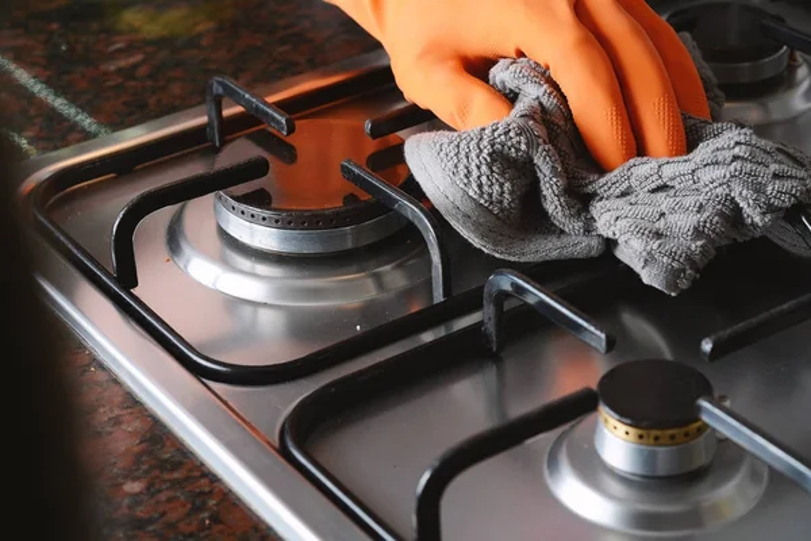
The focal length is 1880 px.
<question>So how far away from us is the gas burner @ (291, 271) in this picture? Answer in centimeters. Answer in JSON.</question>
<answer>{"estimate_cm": 95}</answer>
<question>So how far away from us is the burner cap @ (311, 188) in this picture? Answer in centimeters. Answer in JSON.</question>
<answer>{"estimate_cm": 98}</answer>
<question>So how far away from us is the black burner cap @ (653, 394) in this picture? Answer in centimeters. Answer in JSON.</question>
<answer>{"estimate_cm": 80}</answer>
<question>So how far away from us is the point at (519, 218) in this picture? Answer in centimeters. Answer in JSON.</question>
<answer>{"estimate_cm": 92}</answer>
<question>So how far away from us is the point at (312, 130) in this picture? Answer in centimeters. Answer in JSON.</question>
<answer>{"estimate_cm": 105}</answer>
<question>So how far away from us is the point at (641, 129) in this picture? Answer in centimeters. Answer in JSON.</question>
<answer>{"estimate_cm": 94}</answer>
